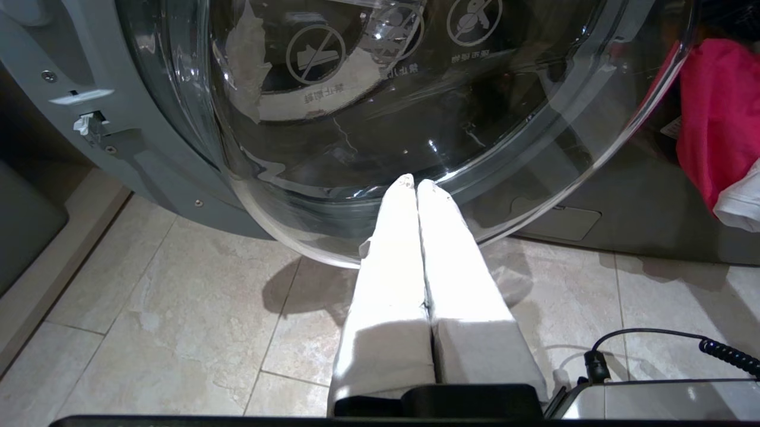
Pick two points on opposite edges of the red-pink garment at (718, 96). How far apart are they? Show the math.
Physical size ≈ 21.4 cm
Opposite edges: (718, 39), (718, 195)
Size in the image = 195 - 39 = 156 px
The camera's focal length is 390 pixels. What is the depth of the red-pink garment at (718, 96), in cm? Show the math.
Distance = focal length * physical size / size in the image = 390 * 21.4 / 156 = 53.5 cm
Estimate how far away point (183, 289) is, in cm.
87.5
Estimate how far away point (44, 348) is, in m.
0.83
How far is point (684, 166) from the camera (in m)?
0.58
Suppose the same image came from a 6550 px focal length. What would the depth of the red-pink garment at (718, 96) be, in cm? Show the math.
Distance = focal length * physical size / size in the image = 6550 * 21.4 / 156 = 898.5 cm
